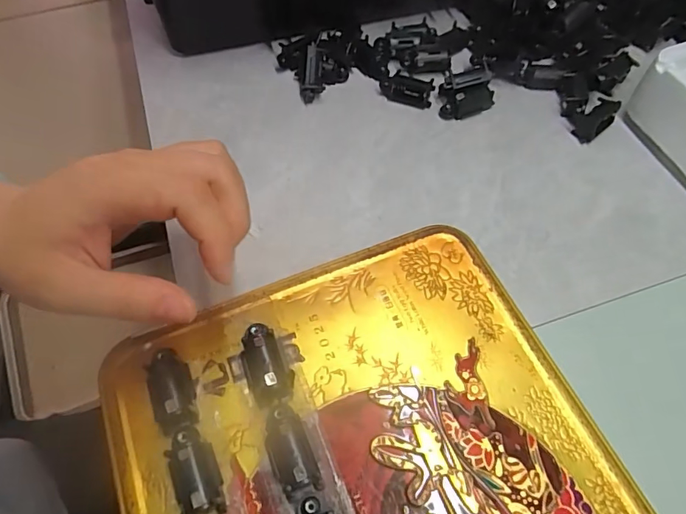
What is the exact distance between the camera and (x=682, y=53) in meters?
0.28

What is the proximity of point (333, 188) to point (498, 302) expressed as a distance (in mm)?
117

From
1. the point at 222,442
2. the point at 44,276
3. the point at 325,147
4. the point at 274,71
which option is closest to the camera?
the point at 44,276

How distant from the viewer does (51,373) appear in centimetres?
75.5

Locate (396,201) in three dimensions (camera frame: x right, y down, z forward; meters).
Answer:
(0.032, -0.033, 0.284)

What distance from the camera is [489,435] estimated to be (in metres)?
0.20

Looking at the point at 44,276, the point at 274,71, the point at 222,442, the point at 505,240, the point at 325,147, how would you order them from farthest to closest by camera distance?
the point at 274,71
the point at 325,147
the point at 505,240
the point at 222,442
the point at 44,276

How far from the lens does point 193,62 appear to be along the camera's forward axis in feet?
1.14

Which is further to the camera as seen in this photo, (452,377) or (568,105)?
(568,105)

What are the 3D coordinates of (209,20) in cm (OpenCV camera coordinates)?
(-9.2, -16.4, 33.0)

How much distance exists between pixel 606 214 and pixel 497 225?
0.218 ft

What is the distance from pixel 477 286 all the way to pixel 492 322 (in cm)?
2.0

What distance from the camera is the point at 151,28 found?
0.36 metres

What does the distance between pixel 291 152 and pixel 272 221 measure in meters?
0.06

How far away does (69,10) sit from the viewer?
1.91 meters

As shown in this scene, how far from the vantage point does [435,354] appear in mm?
221

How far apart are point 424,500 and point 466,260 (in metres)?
0.12

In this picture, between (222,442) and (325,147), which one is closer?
(222,442)

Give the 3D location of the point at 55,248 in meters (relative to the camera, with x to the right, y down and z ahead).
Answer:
(-0.106, -0.003, 0.177)

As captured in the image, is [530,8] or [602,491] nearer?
[602,491]

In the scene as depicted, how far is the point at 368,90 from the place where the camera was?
0.33 metres

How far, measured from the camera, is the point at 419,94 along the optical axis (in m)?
0.32

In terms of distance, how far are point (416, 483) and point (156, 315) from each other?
0.12 metres
